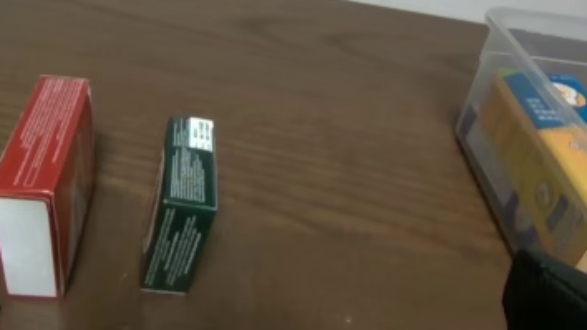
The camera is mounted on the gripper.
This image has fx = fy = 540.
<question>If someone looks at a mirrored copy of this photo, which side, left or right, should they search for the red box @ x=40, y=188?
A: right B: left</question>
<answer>A</answer>
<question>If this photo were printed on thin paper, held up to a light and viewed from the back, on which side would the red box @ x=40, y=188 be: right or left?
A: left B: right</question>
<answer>B</answer>
